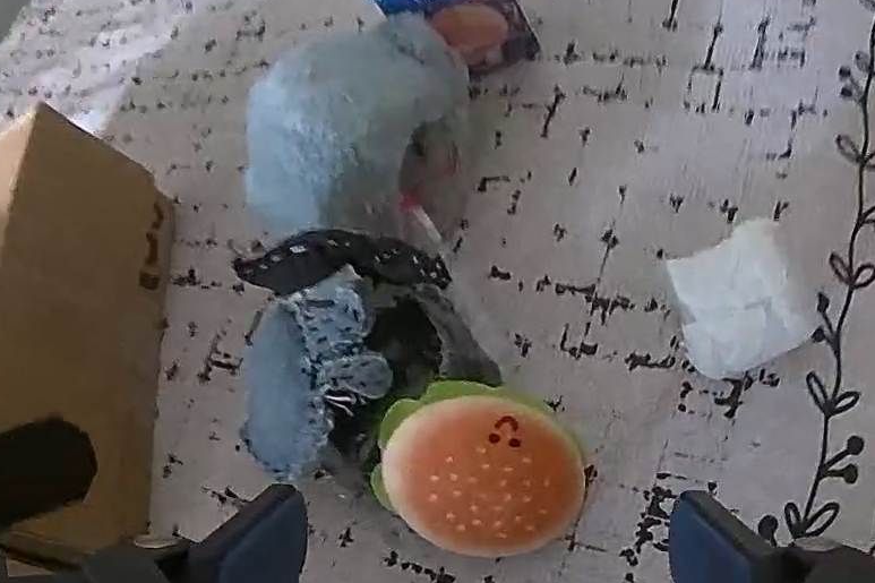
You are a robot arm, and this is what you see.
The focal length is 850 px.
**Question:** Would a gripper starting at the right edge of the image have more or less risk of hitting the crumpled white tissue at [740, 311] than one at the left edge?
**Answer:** more

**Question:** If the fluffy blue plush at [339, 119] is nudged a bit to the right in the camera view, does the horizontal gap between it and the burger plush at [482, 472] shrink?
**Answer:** yes

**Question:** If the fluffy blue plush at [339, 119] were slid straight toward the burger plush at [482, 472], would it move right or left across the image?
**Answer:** right

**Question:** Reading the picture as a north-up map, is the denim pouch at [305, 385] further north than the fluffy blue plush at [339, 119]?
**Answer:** no

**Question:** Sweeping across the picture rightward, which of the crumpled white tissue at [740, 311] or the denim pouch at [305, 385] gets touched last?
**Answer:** the crumpled white tissue

